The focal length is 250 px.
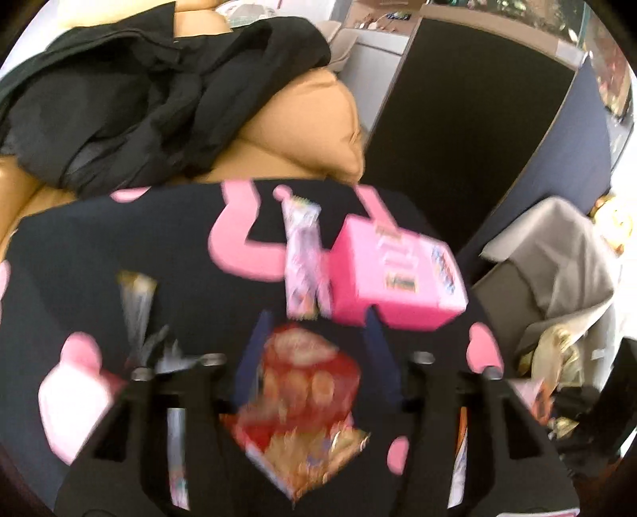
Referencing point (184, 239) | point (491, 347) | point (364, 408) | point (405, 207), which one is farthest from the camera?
point (405, 207)

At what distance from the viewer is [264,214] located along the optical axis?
0.229m

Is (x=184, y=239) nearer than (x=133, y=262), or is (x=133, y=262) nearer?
(x=133, y=262)

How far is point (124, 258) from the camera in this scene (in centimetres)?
14.9

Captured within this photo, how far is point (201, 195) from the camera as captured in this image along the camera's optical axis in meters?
0.212

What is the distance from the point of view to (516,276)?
407 millimetres

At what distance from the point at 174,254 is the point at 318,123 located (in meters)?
0.235

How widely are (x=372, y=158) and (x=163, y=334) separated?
712 millimetres

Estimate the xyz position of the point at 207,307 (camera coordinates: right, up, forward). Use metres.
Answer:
(-0.075, -0.037, 0.156)

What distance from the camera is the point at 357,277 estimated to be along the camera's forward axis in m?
0.156

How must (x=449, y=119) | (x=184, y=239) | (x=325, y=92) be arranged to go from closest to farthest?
(x=184, y=239) < (x=325, y=92) < (x=449, y=119)

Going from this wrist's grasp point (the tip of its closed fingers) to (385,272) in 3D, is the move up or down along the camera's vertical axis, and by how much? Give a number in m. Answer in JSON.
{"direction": "up", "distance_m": 0.022}

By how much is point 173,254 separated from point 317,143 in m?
0.223

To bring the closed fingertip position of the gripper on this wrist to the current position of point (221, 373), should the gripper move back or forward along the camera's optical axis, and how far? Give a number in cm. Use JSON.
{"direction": "back", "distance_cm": 5.7}

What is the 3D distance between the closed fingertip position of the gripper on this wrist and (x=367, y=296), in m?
0.040

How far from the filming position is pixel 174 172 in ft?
0.693

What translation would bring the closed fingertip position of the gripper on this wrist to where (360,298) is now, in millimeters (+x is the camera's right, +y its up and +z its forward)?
(28, 7, 22)

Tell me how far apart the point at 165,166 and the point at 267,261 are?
14.5 centimetres

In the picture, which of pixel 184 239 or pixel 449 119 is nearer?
pixel 184 239

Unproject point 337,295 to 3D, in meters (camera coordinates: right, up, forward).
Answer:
(0.016, -0.031, 0.181)

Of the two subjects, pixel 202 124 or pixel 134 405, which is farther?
pixel 202 124

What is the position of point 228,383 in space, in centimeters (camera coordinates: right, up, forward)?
(-2.9, -4.3, 6.9)

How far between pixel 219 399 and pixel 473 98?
0.541 metres

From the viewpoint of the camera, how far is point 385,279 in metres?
0.161

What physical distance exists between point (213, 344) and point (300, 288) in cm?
7.7

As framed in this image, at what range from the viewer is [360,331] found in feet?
0.601

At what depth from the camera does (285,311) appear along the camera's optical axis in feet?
0.574
